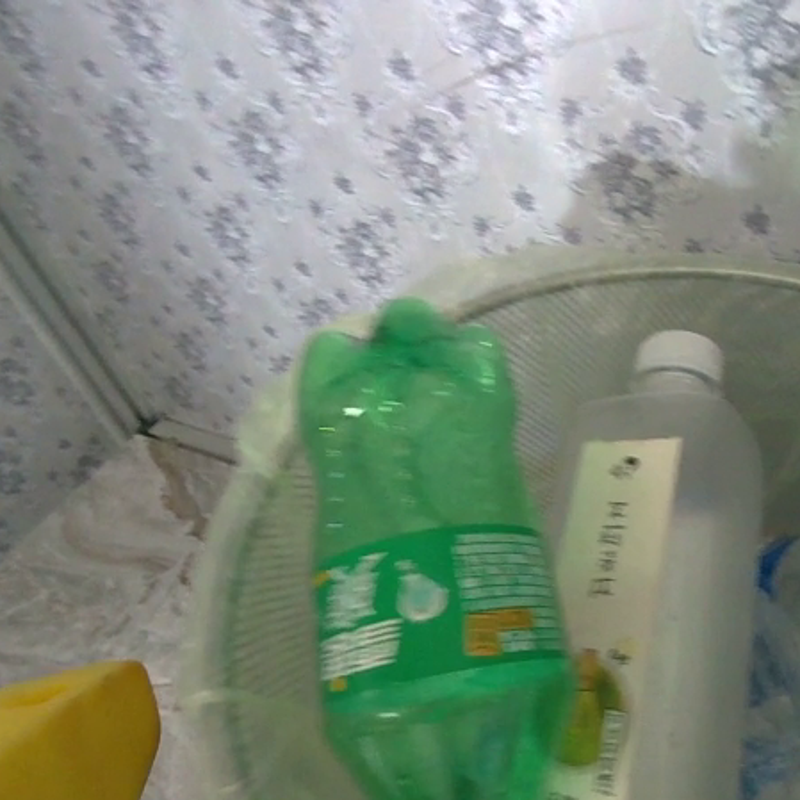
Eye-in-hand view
Operator: Sideways distance, fingertips to the green bottle located at (444, 667)?
Robot: Should be 1.1 cm left.
Operator: Is the white bottle located at (654, 526) right of the gripper or left of it?
Robot: Should be right.
Operator: how far till the fingertips are even with the white bottle located at (654, 526)
Robot: 9.6 cm in the pointing direction.
Operator: Compute the depth of the green bottle located at (444, 667) in camera coordinates.
Robot: Close to 14.4 cm.
